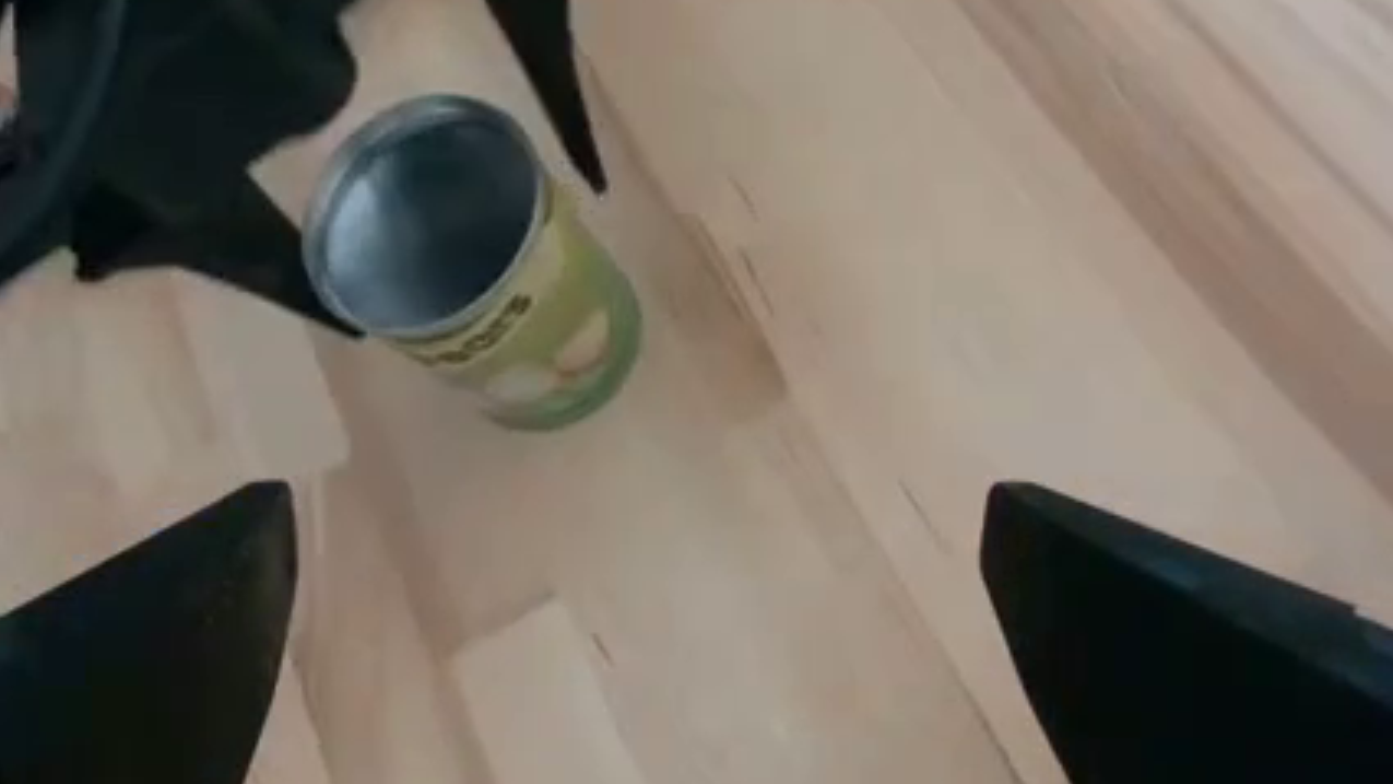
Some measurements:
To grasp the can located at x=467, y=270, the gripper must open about 6 cm.
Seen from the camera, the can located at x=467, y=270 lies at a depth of 27 cm.
